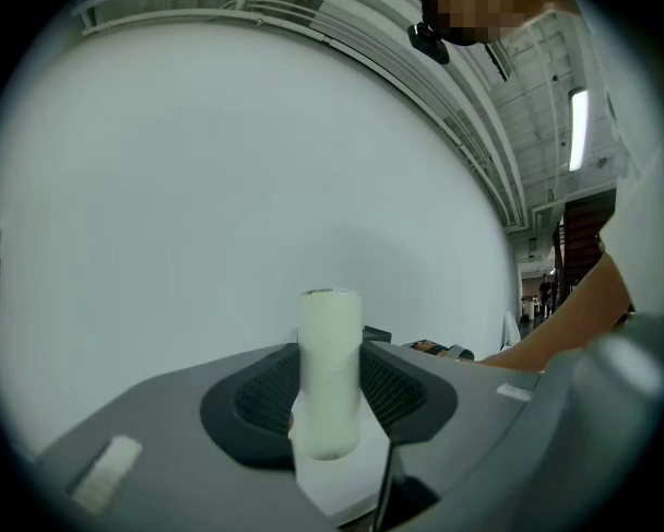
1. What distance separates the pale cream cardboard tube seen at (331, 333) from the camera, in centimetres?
9.0 centimetres
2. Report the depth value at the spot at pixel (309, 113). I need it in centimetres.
37.6 centimetres
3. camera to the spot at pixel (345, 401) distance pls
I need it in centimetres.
8.2 centimetres
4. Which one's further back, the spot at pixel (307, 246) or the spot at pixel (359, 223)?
the spot at pixel (359, 223)
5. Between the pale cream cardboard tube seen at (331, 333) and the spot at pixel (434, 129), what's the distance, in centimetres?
157.0 centimetres
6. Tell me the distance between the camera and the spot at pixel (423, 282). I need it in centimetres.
52.7 centimetres
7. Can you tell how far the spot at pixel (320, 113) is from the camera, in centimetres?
39.6 centimetres
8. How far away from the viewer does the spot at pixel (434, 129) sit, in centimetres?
91.0 centimetres
